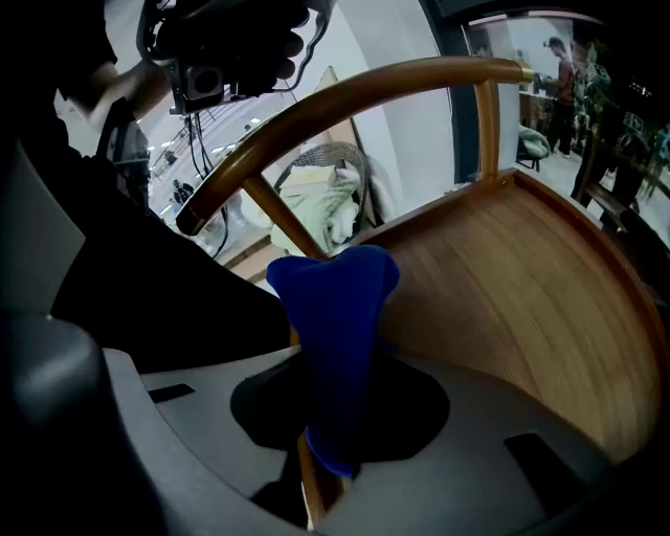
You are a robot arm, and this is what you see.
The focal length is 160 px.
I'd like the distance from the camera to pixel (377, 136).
46.4 cm.
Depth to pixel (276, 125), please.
7.9 cm.
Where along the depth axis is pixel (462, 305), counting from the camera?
9.6 cm.
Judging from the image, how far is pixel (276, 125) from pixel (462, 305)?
17.7 cm.
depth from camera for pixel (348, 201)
61.6 cm.
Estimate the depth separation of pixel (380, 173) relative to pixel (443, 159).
19.9 cm.
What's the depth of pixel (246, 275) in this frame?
140.8 cm.
